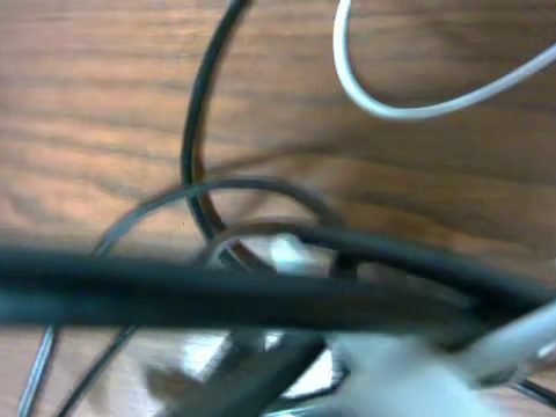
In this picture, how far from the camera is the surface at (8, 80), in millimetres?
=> 175 mm.
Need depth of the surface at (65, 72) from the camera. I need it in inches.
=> 6.6 in.
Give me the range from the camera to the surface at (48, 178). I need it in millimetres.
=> 168 mm.
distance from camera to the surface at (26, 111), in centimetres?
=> 17.2 cm.
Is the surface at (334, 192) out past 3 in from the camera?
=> Yep.
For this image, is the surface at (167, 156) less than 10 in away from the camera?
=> Yep.
